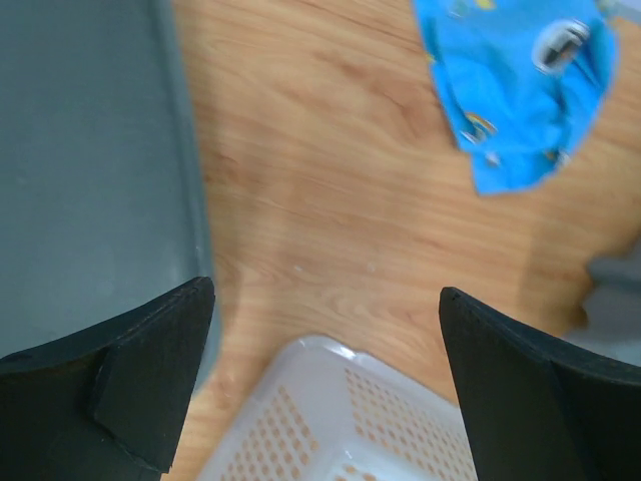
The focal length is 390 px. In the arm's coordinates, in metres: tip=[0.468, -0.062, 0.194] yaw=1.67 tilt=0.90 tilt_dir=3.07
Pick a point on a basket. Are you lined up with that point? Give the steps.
Basket: at (331, 415)
Where the gripper would land, going straight down: (282, 267)
Gap right in the picture ≈ 0.030 m
Gap up in the picture ≈ -0.099 m
Picture right, in the arm's axes = (cos(yaw), sin(yaw)) = (cos(1.67), sin(1.67)) = (-0.099, 0.995)
Picture up, in the arm's axes = (-sin(yaw), cos(yaw)) = (-0.995, -0.099)
Move = gap right * picture right + gap up * picture up = 0.030 * (-0.099, 0.995) + (-0.099) * (-0.995, -0.099) = (0.096, 0.040) m
Target = tip + move = (0.468, -0.062) + (0.096, 0.040) = (0.564, -0.022) m
Length of the move = sqrt(0.096^2 + 0.040^2) = 0.104 m
Lined up (within 0.02 m)? 0.104 >= 0.02, so no
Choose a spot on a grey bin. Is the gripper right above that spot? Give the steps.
Grey bin: at (103, 230)
Where the gripper would land, going straight down: (282, 267)
Gap right in the picture ≈ -0.136 m
Gap up in the picture ≈ 0.027 m
Picture right, in the arm's axes = (cos(yaw), sin(yaw)) = (cos(1.67), sin(1.67)) = (-0.099, 0.995)
Picture up, in the arm's axes = (-sin(yaw), cos(yaw)) = (-0.995, -0.099)
Move = gap right * picture right + gap up * picture up = -0.136 * (-0.099, 0.995) + 0.027 * (-0.995, -0.099) = (-0.013, -0.138) m
Target = tip + move = (0.468, -0.062) + (-0.013, -0.138) = (0.455, -0.200) m
Length of the move = sqrt((-0.013)^2 + (-0.138)^2) = 0.139 m
Lined up (within 0.02 m)? 0.139 >= 0.02, so no
